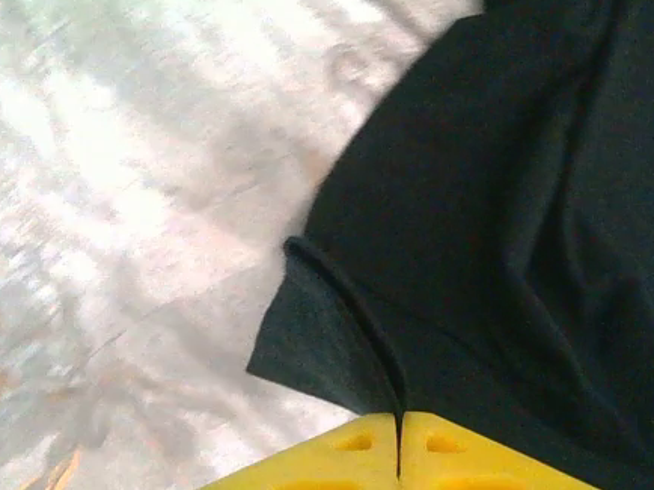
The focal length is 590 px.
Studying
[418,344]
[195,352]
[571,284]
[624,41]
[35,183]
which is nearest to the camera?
[35,183]

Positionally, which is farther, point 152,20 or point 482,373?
point 482,373

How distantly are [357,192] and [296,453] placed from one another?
0.838 ft

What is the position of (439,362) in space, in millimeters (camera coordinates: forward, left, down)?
(324, -62, 65)

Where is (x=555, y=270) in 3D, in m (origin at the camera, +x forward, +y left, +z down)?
(0.354, -0.141, 0.016)

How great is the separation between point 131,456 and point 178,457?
2.1cm

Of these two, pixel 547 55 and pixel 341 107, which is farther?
pixel 547 55

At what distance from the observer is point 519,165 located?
35.4cm

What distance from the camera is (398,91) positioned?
34.3 cm

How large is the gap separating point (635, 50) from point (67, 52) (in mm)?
363

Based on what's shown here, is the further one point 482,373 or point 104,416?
point 482,373

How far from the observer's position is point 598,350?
14.14 inches

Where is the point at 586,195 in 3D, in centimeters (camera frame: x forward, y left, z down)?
(37.1, -17.0, -3.2)

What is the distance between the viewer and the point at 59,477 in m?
0.261

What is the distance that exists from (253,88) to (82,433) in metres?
0.178

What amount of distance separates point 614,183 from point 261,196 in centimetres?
24.3

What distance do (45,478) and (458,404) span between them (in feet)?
0.646

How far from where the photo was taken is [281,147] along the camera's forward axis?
312 mm

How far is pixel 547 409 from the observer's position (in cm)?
33.5

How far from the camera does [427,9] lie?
0.359 metres

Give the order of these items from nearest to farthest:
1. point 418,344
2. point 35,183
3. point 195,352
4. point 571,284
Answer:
1. point 35,183
2. point 195,352
3. point 418,344
4. point 571,284

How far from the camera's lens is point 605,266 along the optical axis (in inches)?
14.45

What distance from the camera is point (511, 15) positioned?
37.5cm
